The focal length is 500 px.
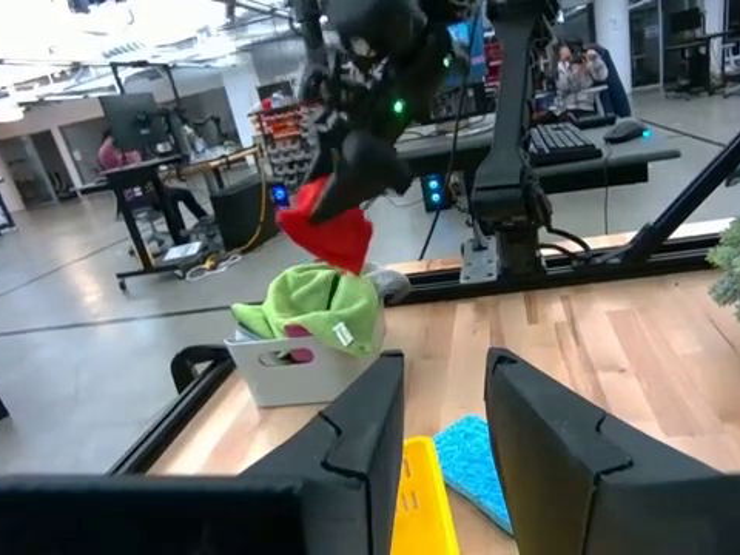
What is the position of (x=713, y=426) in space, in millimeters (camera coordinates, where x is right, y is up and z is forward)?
(255, -111, 352)

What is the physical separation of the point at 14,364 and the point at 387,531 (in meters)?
3.818

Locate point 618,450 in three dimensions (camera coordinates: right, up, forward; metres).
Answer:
(0.032, -0.022, 0.061)

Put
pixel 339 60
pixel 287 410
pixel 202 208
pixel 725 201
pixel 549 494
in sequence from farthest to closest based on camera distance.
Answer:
pixel 202 208, pixel 725 201, pixel 287 410, pixel 339 60, pixel 549 494

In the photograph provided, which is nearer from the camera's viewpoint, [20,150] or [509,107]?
[509,107]

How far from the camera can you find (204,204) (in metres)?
4.755

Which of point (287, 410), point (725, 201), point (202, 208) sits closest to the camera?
point (287, 410)

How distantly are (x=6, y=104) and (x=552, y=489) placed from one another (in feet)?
21.847

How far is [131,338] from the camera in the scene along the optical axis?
318.1 cm

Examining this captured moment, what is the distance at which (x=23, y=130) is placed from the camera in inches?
215.59

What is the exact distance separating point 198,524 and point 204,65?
19.011 feet

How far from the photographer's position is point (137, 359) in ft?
9.394

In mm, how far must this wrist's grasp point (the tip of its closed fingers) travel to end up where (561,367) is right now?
403

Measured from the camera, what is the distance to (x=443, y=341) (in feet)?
1.879

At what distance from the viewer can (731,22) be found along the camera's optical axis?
4.657 meters

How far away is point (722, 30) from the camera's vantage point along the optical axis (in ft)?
15.337

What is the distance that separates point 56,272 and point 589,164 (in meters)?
5.506

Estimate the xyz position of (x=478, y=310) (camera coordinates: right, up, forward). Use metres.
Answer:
(0.138, -0.042, 0.624)

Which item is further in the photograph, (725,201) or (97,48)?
(97,48)

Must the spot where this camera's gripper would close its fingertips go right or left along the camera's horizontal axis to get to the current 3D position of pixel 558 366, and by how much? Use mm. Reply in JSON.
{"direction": "right", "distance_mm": 167}

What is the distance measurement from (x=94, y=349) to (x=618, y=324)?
3.296 meters

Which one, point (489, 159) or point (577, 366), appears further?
point (489, 159)

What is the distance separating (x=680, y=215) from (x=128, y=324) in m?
3.503

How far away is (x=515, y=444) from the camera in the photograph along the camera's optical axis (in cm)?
8.3

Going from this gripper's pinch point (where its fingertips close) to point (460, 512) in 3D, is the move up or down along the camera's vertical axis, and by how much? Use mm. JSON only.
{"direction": "down", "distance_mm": 142}

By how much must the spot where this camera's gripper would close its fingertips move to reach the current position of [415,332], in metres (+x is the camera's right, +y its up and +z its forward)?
(0.039, -0.047, 0.501)

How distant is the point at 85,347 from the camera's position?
3209 mm
